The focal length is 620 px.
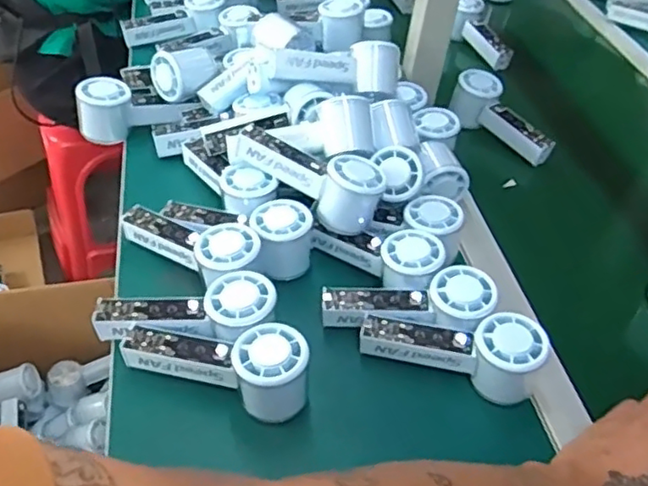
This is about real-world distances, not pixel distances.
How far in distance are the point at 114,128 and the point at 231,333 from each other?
352 mm

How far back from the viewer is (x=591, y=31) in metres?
1.18

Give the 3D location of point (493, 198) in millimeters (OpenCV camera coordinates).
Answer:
(219, -58, 809)

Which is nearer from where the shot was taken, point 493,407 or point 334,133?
point 493,407

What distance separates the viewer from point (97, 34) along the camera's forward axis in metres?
1.12

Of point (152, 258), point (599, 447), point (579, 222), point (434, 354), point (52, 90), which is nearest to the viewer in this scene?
point (599, 447)

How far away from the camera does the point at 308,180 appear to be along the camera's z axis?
60.3 centimetres

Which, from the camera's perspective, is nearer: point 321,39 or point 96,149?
point 321,39

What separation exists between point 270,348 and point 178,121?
0.38m

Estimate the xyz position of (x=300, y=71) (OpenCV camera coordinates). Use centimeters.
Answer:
(-2.6, -19.2, 69.8)

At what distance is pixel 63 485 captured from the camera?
0.22 metres

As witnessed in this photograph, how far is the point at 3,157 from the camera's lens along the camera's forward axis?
4.931 ft

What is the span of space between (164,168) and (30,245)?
1.04 meters

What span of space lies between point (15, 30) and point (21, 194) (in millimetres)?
560

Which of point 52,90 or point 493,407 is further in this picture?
point 52,90

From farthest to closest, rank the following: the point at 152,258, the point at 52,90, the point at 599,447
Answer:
the point at 52,90, the point at 152,258, the point at 599,447

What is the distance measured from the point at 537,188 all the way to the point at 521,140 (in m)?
0.06

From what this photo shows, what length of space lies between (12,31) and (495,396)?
3.400ft

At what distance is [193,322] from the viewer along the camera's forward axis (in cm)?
51.6

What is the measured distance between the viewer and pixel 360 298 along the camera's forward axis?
21.88 inches

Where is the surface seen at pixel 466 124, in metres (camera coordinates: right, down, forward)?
(0.190, -0.158, 0.832)

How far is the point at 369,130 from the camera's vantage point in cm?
64.4

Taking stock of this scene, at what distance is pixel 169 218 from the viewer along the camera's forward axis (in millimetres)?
611
